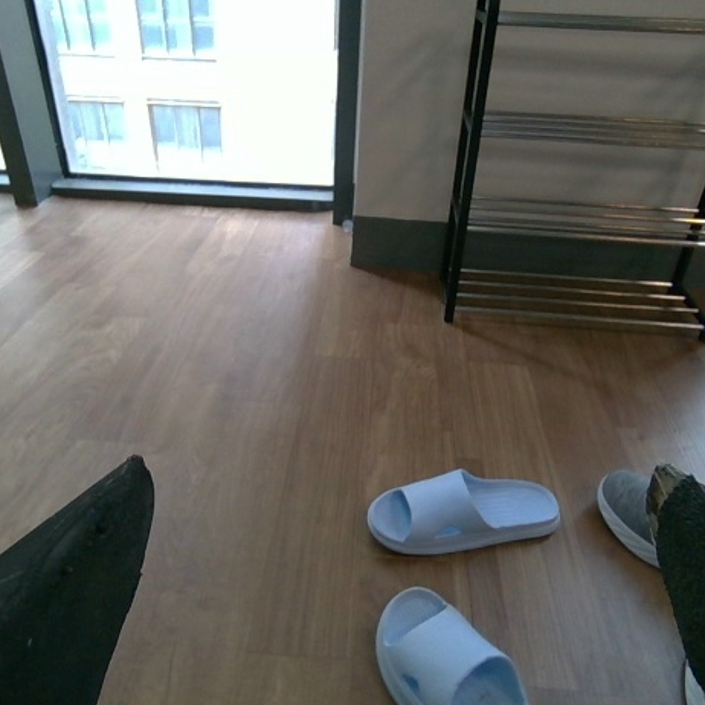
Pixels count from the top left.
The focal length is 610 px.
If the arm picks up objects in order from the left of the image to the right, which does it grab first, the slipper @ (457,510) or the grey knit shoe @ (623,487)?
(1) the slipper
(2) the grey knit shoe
(1)
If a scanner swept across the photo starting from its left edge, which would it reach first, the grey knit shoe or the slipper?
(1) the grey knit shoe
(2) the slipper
(2)
